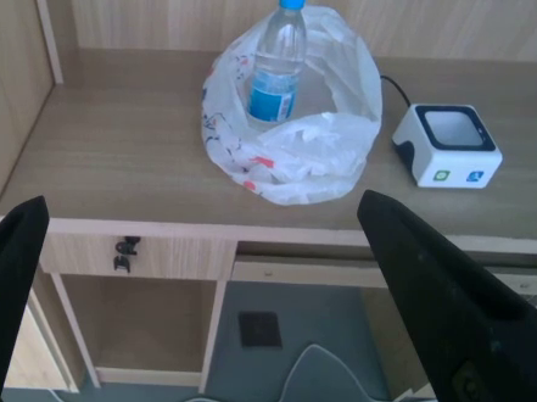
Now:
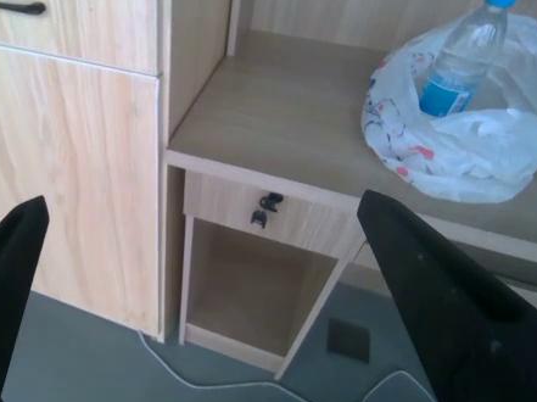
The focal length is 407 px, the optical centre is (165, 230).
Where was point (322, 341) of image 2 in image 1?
[235, 339]
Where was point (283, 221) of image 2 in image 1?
[148, 259]
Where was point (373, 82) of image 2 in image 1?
[204, 92]
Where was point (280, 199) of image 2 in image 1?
[137, 240]
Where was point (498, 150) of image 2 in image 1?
[326, 151]
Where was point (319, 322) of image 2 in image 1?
[230, 320]
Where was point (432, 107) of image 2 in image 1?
[263, 113]
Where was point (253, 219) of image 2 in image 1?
[116, 266]
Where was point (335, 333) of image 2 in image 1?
[245, 327]
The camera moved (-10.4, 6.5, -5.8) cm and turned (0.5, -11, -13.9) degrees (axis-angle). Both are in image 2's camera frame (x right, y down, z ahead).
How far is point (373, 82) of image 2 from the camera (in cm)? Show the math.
Match in image 1: (204, 92)
Lens distortion: small
Corrected for the turn = (204, 92) rotated by (-0.5, 11, 13.9) degrees = (318, 113)
Shift in x = 318 − 373 = -55 px
Pixels from centre = 318 − 165 = 153 px
Depth = (focal length × move right − pixels from centre × move ahead) / shift = (407 × (-10.4) − 153 × (-5.8)) / (-55) = (-4232.8 − (-887.4)) / (-55) = -3345.4 / (-55) = 60.8 cm
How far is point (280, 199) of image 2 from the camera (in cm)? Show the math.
Match in image 1: (137, 240)
Lens distortion: small
Corrected for the turn = (137, 240) rotated by (-0.5, 11, 13.9) degrees = (213, 246)
Shift in x = 213 − 280 = -67 px
Pixels from centre = 213 − 165 = 48 px
Depth = (focal length × move right − pixels from centre × move ahead) / shift = (407 × (-10.4) − 48 × (-5.8)) / (-67) = (-4232.8 − (-278.4)) / (-67) = -3954.4 / (-67) = 59.0 cm
